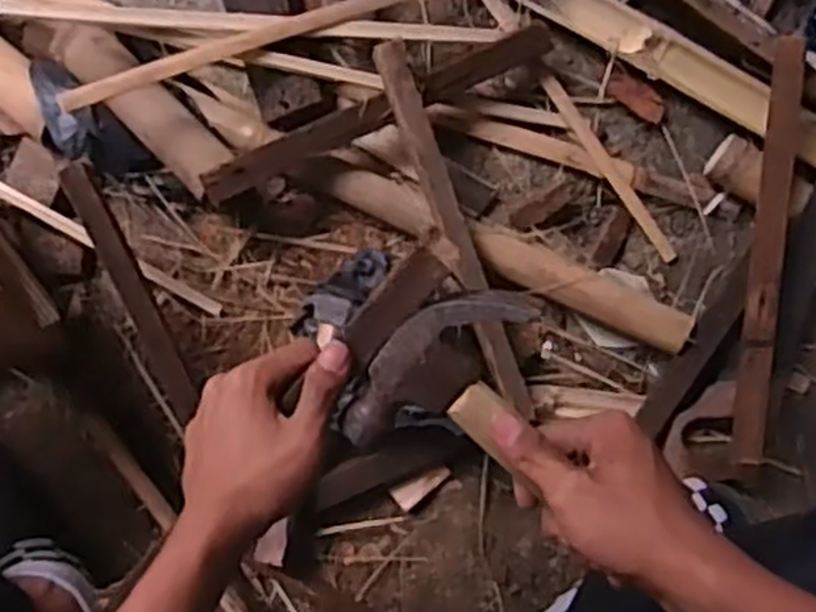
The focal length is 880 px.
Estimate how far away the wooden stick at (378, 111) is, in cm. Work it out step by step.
Opposite edges: (205, 191), (548, 36)
Physical size ≈ 34.3 cm
Size in the image = √((548 - 205)² + (191 - 36)²) = 376 px
Distance from the camera = focal length × physical size / size in the image = 880 × 34.3 / 376 = 80.3 cm
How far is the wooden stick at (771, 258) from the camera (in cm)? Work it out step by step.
Opposite edges: (790, 36), (744, 481)
Physical size ≈ 40.9 cm
Size in the image = √((790 - 744)² + (481 - 36)²) = 447 px
Distance from the camera = focal length × physical size / size in the image = 880 × 40.9 / 447 = 80.5 cm
